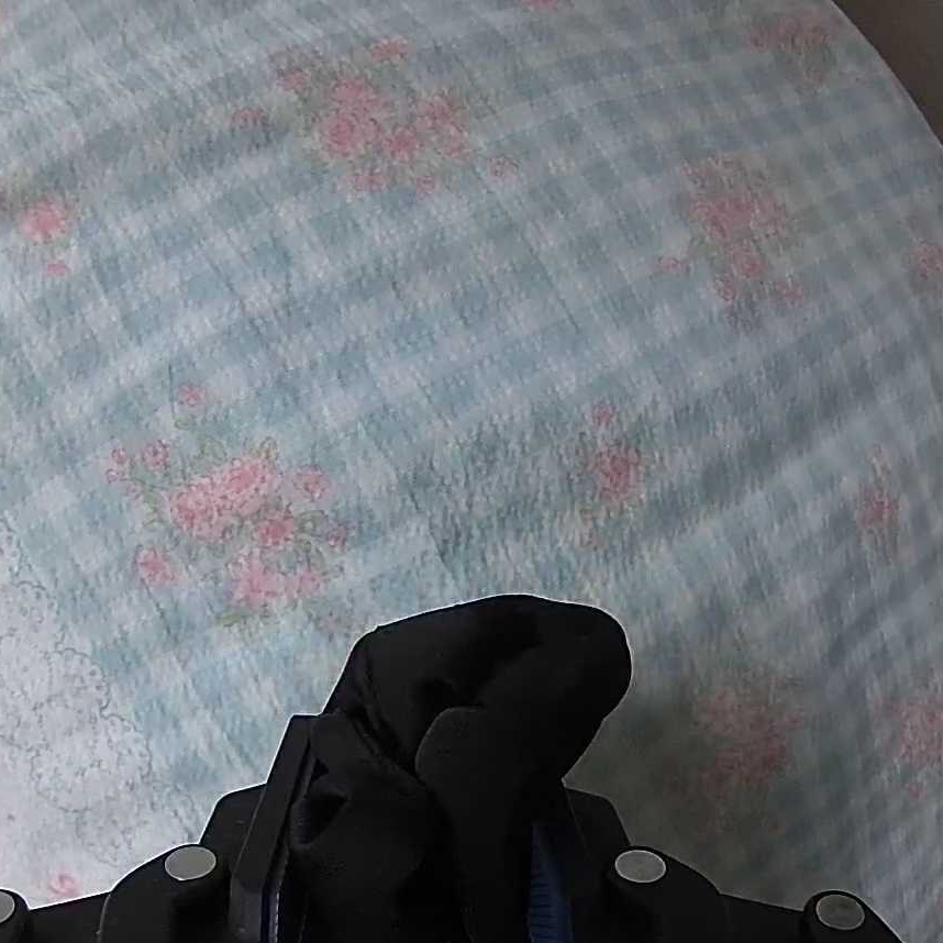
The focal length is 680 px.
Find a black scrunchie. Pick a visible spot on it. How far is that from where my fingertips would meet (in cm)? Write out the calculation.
Where the fingertips would meet: pixel (417, 746), depth ≈ 13.1 cm
Black scrunchie: pixel (468, 710), depth ≈ 9.4 cm
Forward = object depth - fingertip depth = 9.4 - 13.1 = -3.7 cm
Right of the fingertips ≈ 0.7 cm
Down from the fingertips ≈ -1.5 cm
Total distance = √(forward² + right² + down²) = √((-3.7)² + 0.7² + (-1.5)²) = 4.1 cm
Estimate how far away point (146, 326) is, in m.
0.15
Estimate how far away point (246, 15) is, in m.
0.14
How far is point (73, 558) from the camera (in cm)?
15.5
